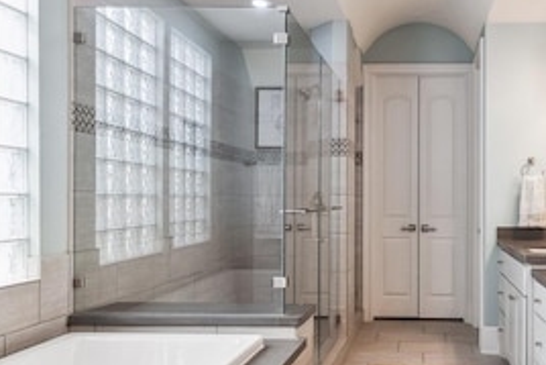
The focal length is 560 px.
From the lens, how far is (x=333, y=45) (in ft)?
14.2

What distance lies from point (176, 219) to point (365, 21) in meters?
2.55

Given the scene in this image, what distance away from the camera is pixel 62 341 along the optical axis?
2424 millimetres

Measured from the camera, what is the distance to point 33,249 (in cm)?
256

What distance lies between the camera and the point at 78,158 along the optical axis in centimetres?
283

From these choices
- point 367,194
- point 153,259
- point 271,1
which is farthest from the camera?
point 367,194

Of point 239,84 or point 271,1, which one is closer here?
point 239,84

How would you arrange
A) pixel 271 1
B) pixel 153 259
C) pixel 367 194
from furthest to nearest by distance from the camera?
pixel 367 194 > pixel 271 1 > pixel 153 259

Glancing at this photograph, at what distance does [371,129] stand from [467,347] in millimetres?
2208

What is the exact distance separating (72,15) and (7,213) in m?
0.94

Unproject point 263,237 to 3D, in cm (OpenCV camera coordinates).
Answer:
(-2, 29, 299)

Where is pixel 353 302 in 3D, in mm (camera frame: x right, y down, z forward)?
(678, 993, 4505)

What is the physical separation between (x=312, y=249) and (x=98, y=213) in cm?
120

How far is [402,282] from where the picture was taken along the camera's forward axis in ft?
16.9

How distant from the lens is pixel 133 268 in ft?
9.52

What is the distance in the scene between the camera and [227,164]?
3.12m

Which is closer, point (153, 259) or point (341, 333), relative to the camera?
point (153, 259)

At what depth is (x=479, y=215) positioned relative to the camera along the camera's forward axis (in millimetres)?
4026

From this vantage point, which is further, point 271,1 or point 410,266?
point 410,266

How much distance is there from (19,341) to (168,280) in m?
0.70

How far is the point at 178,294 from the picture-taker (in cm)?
289

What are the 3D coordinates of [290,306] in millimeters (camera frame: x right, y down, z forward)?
(104, 624, 2800)

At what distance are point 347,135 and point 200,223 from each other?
1.75 m
